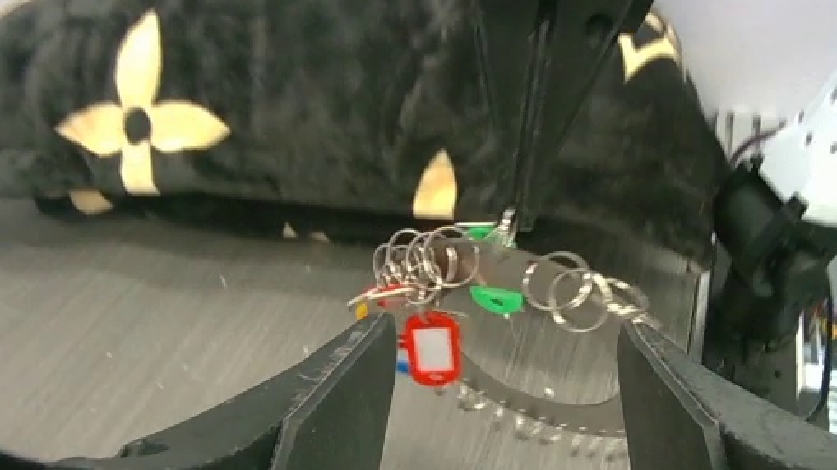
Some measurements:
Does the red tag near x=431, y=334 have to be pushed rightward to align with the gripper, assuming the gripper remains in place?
yes
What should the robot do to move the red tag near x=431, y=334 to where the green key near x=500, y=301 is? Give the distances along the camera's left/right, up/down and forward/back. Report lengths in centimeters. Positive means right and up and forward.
(+2.4, +1.1, +0.8)
